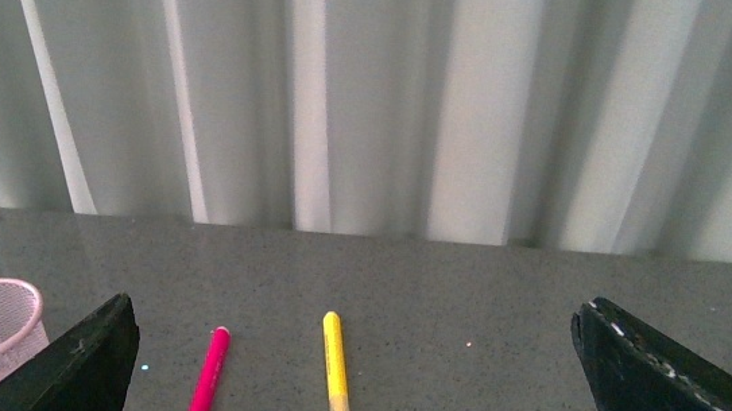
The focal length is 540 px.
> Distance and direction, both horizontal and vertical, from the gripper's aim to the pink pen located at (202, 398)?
left by 3.5 inches, then down by 11.3 inches
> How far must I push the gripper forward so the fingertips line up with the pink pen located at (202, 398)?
8.4 inches
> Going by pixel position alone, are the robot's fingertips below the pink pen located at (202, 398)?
no
